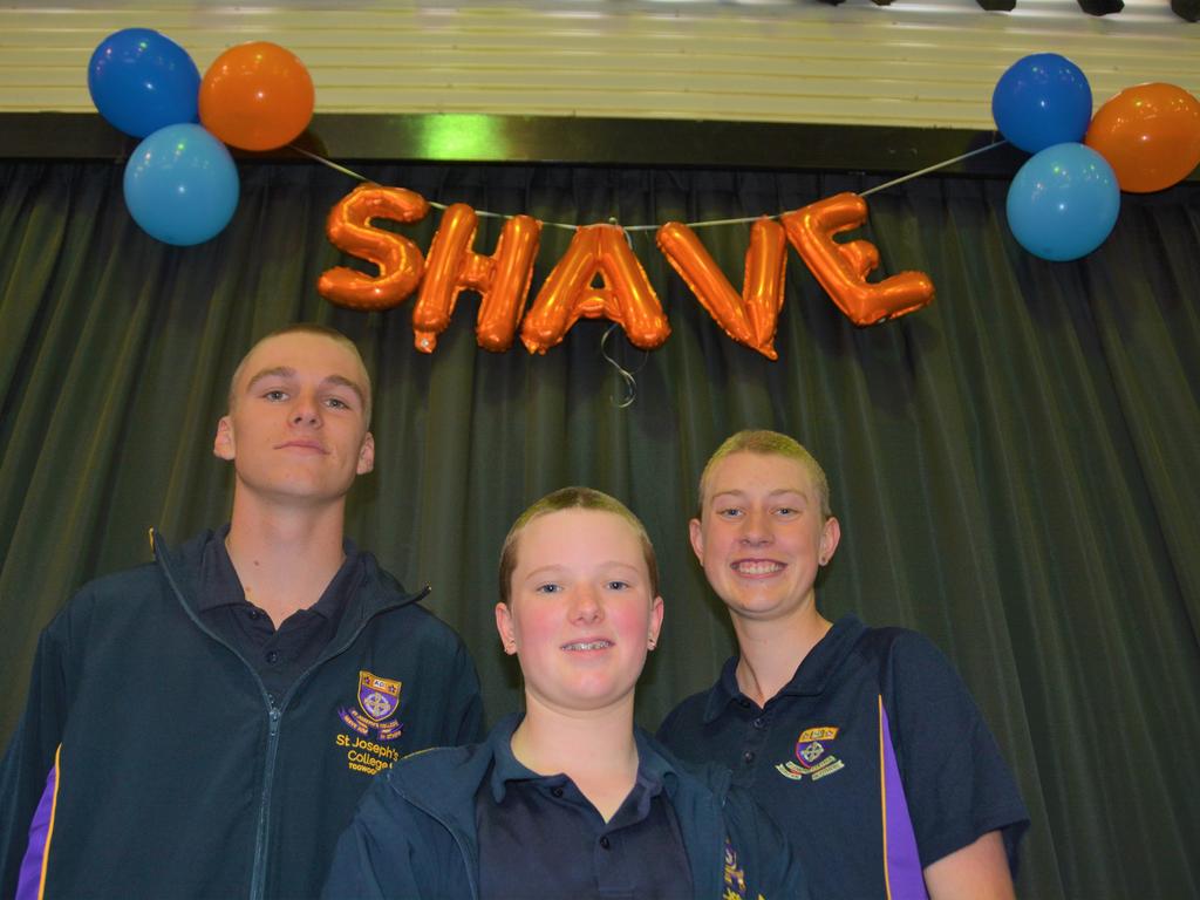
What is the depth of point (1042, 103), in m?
2.754
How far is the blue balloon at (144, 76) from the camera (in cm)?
265.2
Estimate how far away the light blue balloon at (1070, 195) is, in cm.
269.1
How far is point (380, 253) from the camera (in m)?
2.711
